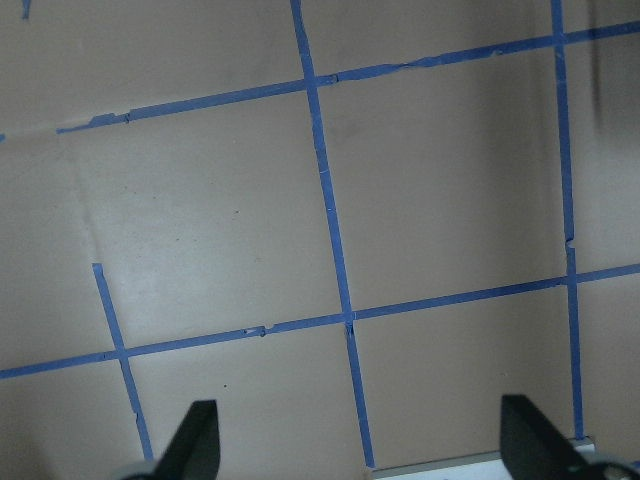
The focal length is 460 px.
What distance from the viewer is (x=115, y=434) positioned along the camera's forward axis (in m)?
0.519

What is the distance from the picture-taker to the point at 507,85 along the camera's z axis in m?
0.446

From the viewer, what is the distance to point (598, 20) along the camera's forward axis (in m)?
0.435

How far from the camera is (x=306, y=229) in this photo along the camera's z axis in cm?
47.3

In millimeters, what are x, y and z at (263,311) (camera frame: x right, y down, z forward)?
(-66, 79, 491)

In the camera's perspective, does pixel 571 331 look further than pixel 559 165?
Yes

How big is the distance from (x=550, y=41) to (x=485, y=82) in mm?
71

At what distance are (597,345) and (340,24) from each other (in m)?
0.434

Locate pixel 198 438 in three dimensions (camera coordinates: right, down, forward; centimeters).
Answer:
(-3.4, 5.4, 12.3)

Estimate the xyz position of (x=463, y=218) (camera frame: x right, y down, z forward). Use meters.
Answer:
(0.141, -0.019, 0.473)

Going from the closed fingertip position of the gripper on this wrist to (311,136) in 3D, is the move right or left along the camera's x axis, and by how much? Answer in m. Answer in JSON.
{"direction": "left", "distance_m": 0.024}

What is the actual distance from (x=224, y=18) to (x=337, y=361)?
0.364 metres

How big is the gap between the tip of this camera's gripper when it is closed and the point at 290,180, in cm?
32.7

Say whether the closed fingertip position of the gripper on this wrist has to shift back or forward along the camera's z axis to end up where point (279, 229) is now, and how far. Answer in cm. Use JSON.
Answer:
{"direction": "forward", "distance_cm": 31.2}

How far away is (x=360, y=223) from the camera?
47.2 centimetres

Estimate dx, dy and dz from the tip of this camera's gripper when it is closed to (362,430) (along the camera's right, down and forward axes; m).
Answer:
(0.031, 0.159, 0.364)

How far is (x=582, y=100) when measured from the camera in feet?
1.477

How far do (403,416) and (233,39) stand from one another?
1.423ft

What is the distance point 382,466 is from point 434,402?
0.326 feet

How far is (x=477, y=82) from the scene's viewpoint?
1.460 ft

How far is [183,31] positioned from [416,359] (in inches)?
16.03

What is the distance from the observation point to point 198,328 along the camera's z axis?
494mm

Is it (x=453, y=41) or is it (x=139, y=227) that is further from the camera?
(x=139, y=227)

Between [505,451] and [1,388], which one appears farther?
[1,388]

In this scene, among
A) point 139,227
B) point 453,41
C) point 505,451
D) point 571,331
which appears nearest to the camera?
point 505,451

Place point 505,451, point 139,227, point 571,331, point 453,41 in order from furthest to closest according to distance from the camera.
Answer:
point 571,331 → point 139,227 → point 453,41 → point 505,451

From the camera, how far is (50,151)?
0.451 m
